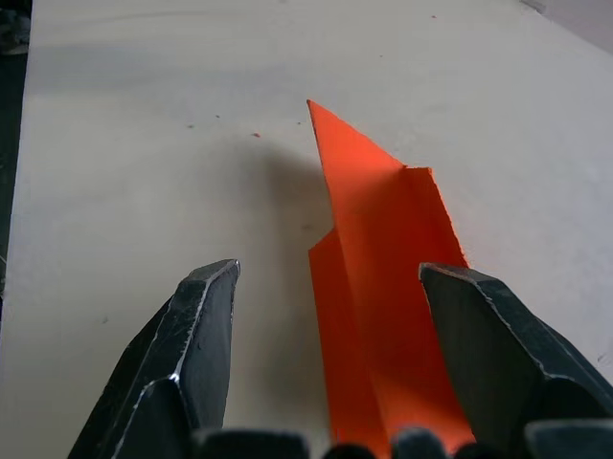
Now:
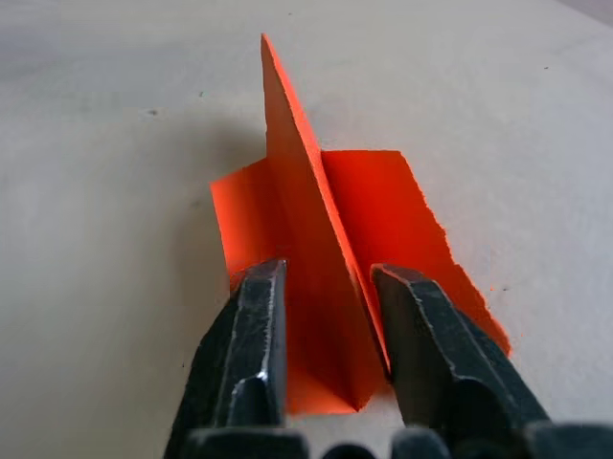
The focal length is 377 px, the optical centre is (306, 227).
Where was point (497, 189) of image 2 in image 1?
[580, 244]
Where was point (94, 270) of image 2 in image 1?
hidden
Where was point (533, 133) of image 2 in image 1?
[608, 192]
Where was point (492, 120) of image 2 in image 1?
[568, 177]
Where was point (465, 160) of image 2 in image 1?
[547, 213]
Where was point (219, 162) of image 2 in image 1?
[315, 194]
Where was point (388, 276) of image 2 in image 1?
on the gripper
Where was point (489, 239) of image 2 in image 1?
[579, 292]
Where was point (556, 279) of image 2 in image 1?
out of view
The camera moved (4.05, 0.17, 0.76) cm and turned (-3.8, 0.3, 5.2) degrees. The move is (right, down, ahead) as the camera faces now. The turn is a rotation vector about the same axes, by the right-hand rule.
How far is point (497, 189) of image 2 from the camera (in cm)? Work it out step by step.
Same point in image 1: (580, 244)
Lens distortion: small
Without the rotation = (580, 244) rotated by (3.8, -0.3, -5.2) degrees = (577, 194)
Parallax in x = 577 − 497 = 80 px
Pixels from centre = 577 − 306 = 271 px
Depth = (focal length × move right − pixels from centre × move ahead) ÷ parallax = (377 × 4.05 − 271 × 0.76) ÷ 80 = (1526.85 − 205.96) ÷ 80 = 1320.89 ÷ 80 = 16.5 cm
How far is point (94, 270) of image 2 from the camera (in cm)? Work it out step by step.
Same point in image 1: hidden, so can't triangulate
Depth ≈ 14.0 cm
